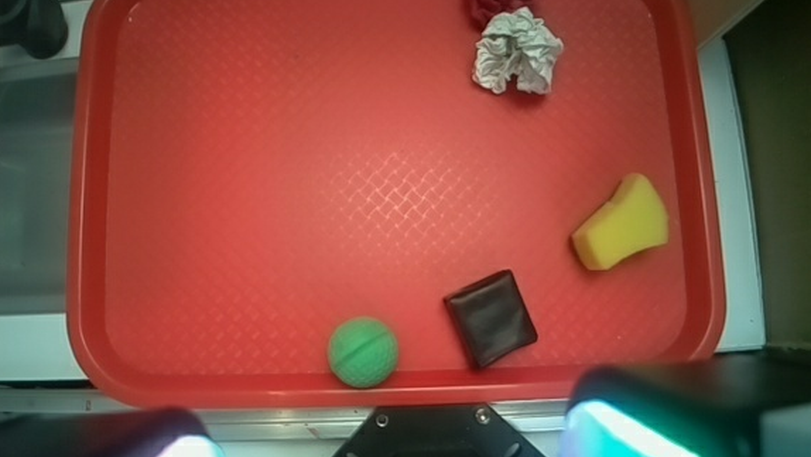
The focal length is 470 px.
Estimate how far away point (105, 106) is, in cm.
29.0
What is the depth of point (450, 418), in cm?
26.7
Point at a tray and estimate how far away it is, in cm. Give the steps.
Position in the image: (321, 152)
Edges: (72, 180), (709, 166)
Span in the image = sqrt((709 - 72)^2 + (180 - 166)^2) = 637 px
Real span: about 40.0 cm
Distance = focal length * real span / span in the image = 470 * 40.0 / 637 = 29.5 cm
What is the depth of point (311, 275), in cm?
28.7
